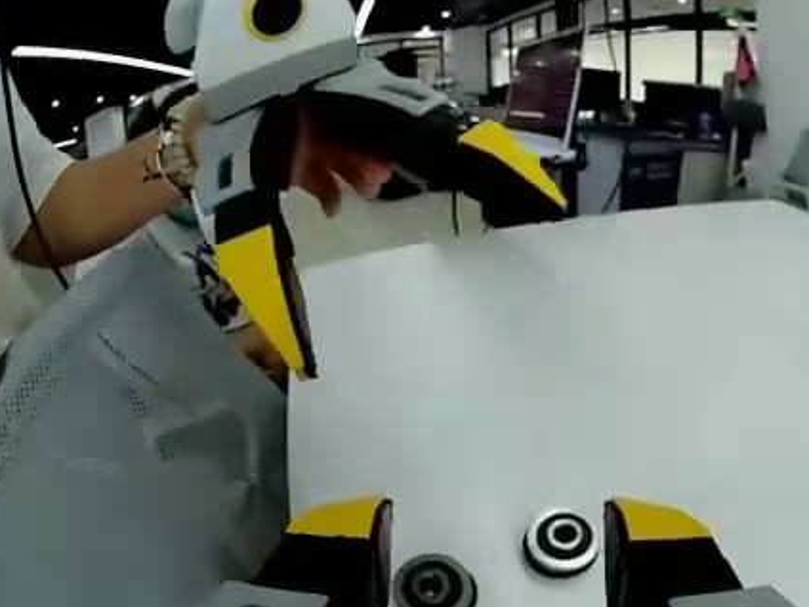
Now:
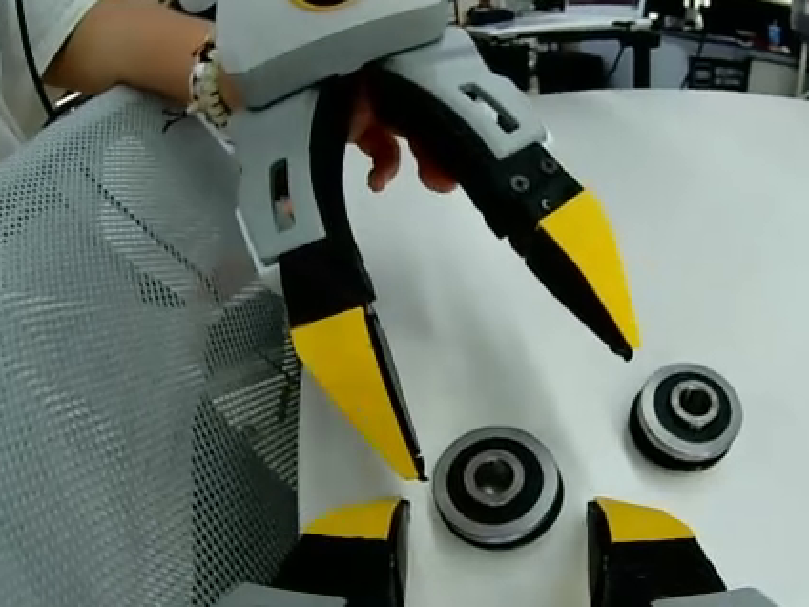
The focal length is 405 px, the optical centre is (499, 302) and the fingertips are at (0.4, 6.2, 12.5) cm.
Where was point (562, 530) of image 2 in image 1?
out of view
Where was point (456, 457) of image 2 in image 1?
[406, 573]
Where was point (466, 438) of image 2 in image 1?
[412, 561]
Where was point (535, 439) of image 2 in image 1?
[456, 561]
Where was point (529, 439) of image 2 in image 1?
[452, 562]
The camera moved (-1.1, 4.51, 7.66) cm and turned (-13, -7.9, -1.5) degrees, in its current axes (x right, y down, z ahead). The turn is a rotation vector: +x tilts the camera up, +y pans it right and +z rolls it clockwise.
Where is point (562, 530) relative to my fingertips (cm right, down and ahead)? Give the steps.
Same point in image 1: out of view, so can't triangulate
Depth ≈ 12.3 cm
Right of the camera ≈ 2.2 cm
Down from the camera ≈ 7.9 cm
Offset = (right, down, depth) − fingertips = (2.2, 7.9, 12.3) − (0.4, 6.2, 12.5) = (1.8, 1.7, -0.2) cm
Between the fingers? maybe
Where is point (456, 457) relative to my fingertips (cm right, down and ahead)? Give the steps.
Same point in image 1: (406, 573)
Lens distortion: too large to triangulate
Depth ≈ 13.1 cm
Right of the camera ≈ -1.5 cm
Down from the camera ≈ 5.3 cm
Offset = (right, down, depth) − fingertips = (-1.5, 5.3, 13.1) − (0.4, 6.2, 12.5) = (-1.9, -0.9, 0.6) cm
Between the fingers? maybe
